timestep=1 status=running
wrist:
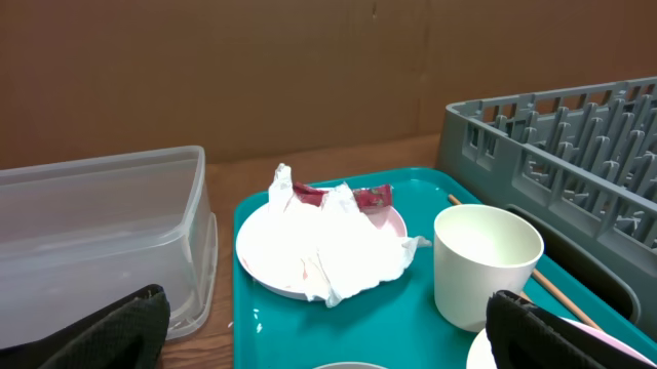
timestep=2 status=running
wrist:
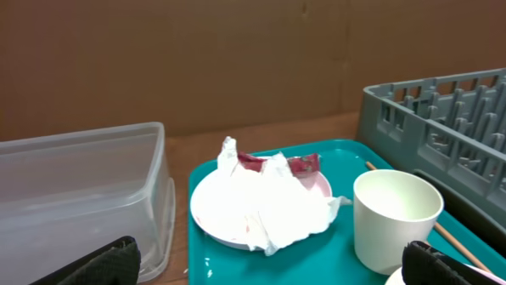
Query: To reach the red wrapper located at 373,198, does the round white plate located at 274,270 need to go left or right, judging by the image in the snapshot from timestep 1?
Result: Right.
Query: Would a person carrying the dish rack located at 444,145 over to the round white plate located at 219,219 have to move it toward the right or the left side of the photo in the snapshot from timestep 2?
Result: Left.
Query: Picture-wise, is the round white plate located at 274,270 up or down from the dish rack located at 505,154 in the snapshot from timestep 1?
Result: Down.
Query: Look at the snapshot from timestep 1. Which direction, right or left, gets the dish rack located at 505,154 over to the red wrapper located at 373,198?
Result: Left.
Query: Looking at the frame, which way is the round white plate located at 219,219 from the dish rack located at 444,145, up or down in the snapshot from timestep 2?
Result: Down.
